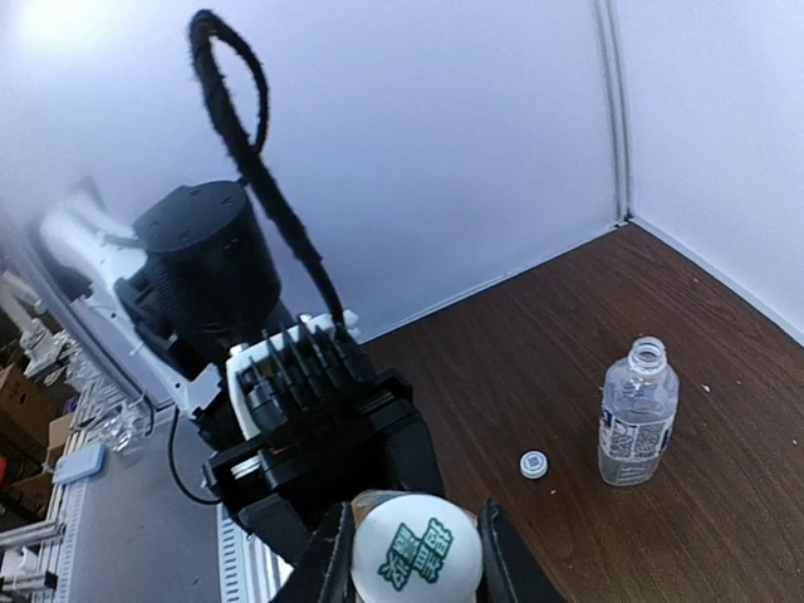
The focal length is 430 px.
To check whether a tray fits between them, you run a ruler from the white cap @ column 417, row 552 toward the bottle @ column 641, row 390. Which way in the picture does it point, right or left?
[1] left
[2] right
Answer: 2
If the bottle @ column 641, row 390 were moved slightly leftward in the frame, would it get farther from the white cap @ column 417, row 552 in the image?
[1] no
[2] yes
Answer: 1
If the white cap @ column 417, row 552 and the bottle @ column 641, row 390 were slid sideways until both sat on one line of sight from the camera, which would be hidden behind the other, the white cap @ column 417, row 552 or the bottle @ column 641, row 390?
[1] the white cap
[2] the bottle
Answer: 2
